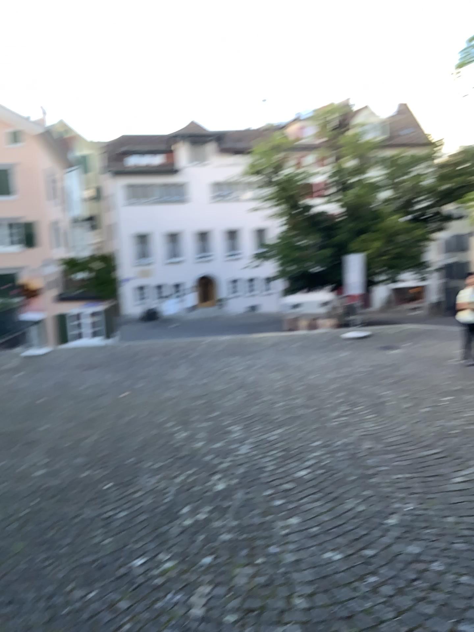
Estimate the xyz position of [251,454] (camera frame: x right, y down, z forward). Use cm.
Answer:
(13, 119, 435)

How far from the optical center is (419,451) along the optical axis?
162 inches

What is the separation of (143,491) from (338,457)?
1520 millimetres

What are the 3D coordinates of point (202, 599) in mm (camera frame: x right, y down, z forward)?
(-144, 1250, 2273)

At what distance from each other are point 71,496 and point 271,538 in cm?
157

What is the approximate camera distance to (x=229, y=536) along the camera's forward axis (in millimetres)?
2863

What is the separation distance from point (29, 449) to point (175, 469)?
1.66 m

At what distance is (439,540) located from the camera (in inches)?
105

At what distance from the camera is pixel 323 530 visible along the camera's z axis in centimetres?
286

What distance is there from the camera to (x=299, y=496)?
3.37 metres

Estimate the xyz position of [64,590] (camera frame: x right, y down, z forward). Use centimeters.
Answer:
(-80, 130, 245)

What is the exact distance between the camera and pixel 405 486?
3434mm

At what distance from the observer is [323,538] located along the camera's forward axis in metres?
2.77

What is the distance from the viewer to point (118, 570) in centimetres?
260

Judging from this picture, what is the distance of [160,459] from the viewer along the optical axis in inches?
171
